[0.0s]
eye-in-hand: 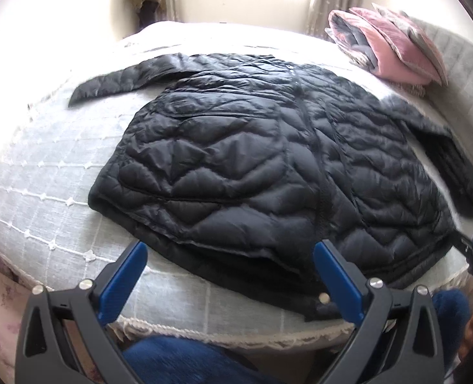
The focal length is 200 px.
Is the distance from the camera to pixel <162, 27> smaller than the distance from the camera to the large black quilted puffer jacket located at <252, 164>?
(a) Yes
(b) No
(b) No
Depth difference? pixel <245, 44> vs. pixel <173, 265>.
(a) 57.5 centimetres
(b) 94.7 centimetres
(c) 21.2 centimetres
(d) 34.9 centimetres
(a) 57.5 centimetres
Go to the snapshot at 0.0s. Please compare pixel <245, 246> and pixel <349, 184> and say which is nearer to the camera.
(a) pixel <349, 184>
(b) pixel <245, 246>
(b) pixel <245, 246>
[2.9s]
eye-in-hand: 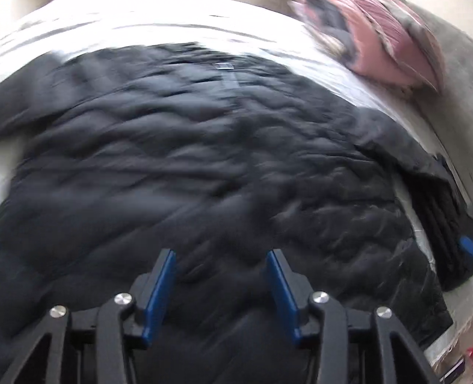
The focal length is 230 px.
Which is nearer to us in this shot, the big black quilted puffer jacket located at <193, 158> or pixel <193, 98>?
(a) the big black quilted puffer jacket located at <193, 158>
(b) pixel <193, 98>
(a) the big black quilted puffer jacket located at <193, 158>
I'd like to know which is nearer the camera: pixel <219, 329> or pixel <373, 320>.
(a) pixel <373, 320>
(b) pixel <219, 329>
(a) pixel <373, 320>
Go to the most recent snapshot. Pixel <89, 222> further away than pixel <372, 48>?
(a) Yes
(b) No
(b) No
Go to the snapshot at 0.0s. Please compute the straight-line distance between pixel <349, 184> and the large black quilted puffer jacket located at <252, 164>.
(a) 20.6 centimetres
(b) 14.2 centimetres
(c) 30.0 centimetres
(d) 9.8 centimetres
(b) 14.2 centimetres
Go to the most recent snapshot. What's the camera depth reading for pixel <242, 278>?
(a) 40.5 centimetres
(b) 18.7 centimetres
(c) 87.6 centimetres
(b) 18.7 centimetres
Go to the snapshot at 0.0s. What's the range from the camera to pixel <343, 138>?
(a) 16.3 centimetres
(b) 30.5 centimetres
(b) 30.5 centimetres
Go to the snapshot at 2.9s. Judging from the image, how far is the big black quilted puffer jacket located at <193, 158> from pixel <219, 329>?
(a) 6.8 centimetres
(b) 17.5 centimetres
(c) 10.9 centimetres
(b) 17.5 centimetres
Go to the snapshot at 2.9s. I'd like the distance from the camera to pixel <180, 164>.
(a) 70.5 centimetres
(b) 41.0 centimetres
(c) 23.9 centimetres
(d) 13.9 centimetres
(c) 23.9 centimetres
